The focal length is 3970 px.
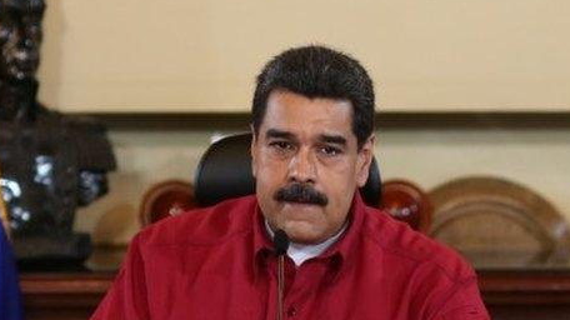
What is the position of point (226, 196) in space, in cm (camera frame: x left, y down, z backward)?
(11, 7, -738)

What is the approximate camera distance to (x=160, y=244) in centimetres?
677

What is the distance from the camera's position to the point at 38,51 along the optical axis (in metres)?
8.82

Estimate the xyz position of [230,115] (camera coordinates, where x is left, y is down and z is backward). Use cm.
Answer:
(13, -11, -954)

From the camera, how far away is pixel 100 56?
30.6 ft

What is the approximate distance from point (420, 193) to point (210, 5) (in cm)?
87

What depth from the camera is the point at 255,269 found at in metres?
6.63

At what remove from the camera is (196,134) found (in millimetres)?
9568

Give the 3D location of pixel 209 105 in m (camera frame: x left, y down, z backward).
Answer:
(0.18, -0.13, -9.34)

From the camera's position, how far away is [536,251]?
9.39 meters

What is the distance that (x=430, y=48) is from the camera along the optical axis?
30.8 ft

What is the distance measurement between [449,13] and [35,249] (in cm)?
130

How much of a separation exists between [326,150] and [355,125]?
67 millimetres

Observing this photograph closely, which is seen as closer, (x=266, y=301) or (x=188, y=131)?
(x=266, y=301)

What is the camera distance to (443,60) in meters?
9.40

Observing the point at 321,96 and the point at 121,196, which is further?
the point at 121,196

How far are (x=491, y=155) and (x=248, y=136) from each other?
7.82ft

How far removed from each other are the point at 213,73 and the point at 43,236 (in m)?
0.79

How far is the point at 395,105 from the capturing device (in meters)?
9.37

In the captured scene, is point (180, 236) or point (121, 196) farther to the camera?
point (121, 196)

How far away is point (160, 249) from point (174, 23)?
2.64 meters
